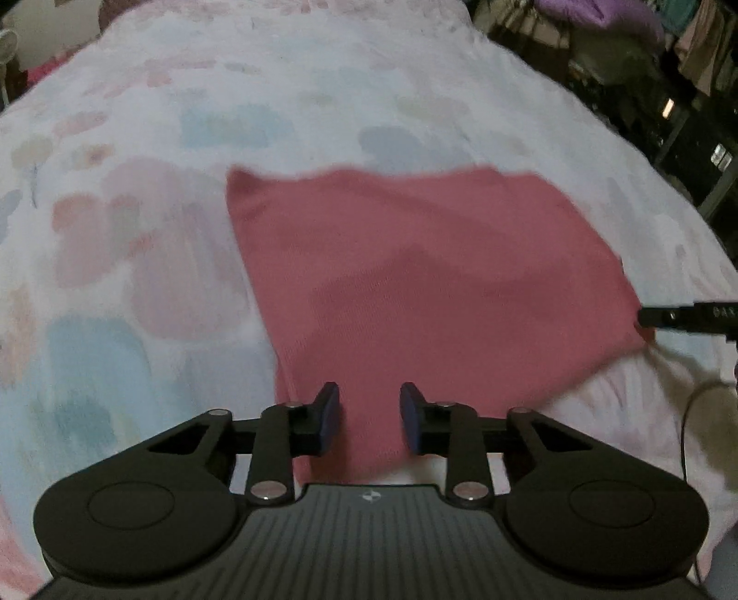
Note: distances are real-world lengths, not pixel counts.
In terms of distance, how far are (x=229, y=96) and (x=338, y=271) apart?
1.318 feet

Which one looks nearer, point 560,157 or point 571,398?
point 571,398

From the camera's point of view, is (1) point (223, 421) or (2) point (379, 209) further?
(2) point (379, 209)

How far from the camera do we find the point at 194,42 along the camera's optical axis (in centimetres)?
62.4

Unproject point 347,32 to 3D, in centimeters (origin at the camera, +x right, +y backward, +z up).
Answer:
(-6.8, -77.0, 81.3)

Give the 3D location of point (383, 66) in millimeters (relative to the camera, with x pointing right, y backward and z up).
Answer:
(28, -592, 510)

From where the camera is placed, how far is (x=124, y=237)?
0.227 metres

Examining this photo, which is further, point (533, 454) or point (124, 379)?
point (124, 379)

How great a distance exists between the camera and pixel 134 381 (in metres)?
0.176

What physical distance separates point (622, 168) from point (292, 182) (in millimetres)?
709

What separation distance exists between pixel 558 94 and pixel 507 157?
597 millimetres

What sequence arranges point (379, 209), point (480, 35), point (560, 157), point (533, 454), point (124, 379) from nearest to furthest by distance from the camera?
1. point (533, 454)
2. point (124, 379)
3. point (379, 209)
4. point (560, 157)
5. point (480, 35)

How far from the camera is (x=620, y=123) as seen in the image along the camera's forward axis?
135.4 cm

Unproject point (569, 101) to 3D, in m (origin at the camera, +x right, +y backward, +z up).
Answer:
(0.568, -0.726, 0.590)

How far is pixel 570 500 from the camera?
0.051 m

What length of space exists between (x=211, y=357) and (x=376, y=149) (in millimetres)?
311

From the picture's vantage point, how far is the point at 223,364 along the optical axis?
0.644ft

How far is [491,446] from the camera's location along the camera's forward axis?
91mm

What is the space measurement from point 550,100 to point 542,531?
98.1 centimetres

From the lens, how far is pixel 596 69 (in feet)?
3.513

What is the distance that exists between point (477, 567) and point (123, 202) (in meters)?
0.343

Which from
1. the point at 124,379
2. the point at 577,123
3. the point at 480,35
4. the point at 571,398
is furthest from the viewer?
the point at 480,35

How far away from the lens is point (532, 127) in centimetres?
54.7
